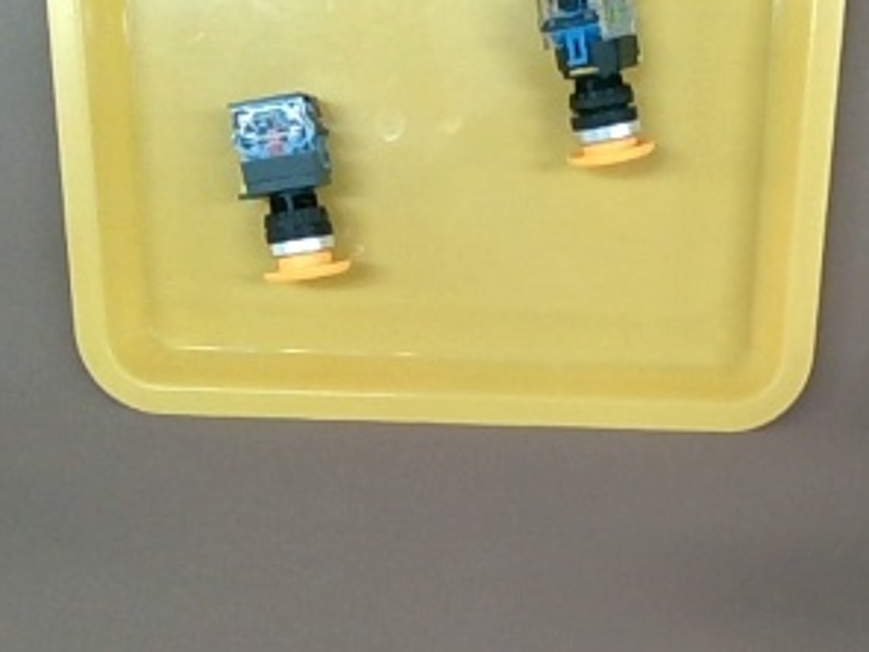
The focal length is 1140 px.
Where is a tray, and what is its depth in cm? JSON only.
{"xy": [427, 389], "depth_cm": 52.4}
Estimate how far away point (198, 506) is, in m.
0.56
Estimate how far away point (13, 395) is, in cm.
54.2
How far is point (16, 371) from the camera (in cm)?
53.9
